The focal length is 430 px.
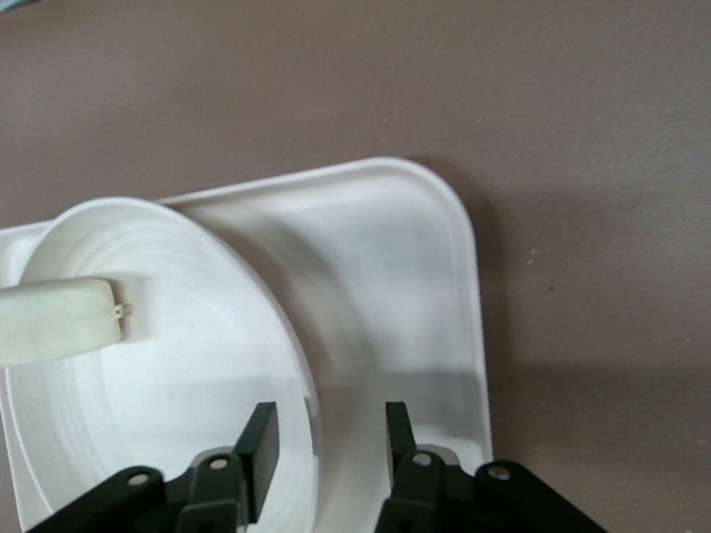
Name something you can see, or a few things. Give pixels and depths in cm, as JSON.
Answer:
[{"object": "bun", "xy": [58, 319], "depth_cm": 18.8}]

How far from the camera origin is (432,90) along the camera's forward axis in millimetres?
157

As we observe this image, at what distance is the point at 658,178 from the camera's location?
0.132 m

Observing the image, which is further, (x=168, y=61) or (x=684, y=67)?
(x=168, y=61)

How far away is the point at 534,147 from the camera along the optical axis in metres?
0.145

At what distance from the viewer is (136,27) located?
0.696 feet

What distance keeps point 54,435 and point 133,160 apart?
150 mm

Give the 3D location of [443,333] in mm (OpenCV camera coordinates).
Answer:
(32, 25, 161)

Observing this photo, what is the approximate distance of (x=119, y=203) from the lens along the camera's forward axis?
177 mm

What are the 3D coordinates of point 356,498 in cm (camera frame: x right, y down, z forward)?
(-0.1, 9.9, 18.4)

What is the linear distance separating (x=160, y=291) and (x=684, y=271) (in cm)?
20.3

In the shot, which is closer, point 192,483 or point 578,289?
point 192,483

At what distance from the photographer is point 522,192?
0.149 metres

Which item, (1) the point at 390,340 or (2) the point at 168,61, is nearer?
(1) the point at 390,340

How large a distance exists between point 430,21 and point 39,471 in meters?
0.278

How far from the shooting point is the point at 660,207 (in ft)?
0.435

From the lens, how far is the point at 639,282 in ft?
0.450
